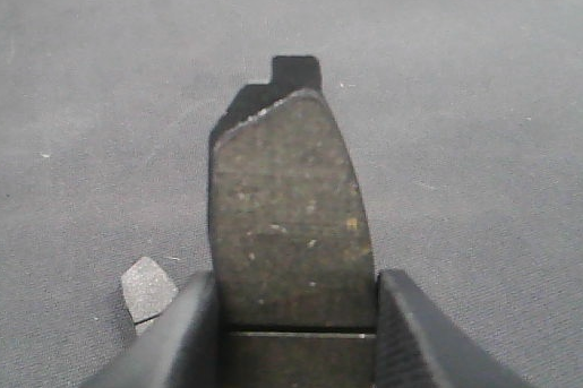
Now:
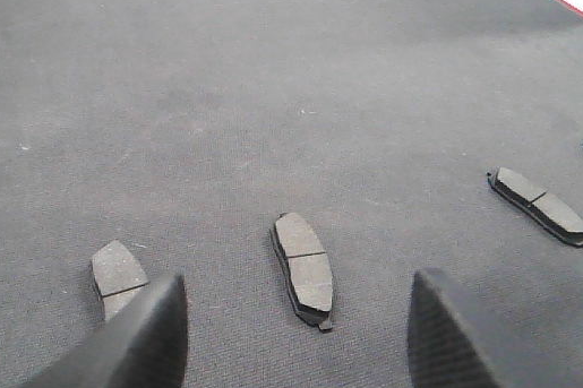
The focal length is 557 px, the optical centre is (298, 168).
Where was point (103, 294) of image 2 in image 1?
[135, 321]
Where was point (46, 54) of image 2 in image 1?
[63, 46]
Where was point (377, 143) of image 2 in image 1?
[428, 114]
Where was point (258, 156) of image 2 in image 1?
hidden
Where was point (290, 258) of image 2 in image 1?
hidden
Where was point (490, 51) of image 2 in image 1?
out of view
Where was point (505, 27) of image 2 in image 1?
out of view
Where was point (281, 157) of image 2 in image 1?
hidden
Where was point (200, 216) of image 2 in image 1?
hidden
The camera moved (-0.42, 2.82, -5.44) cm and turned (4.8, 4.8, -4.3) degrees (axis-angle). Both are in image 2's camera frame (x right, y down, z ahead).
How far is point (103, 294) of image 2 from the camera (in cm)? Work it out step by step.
Match in image 1: (135, 321)
Lens distortion: small
Corrected for the turn = (135, 321) rotated by (-4.8, -4.8, 4.3) degrees = (64, 363)
Shift in y = 363 - 294 = 69 px
Pixels from centre = 363 - 168 = 195 px
Depth = (focal length × move down - pixels from centre × move ahead) / shift = (557 × 2.82 - 195 × (-5.44)) / 69 = (1570.74 - (-1060.8)) / 69 = 2631.54 / 69 = 38.1 cm
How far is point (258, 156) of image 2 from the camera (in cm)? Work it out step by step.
Match in image 1: hidden, so can't triangulate
Depth by eye ≈ 54.2 cm
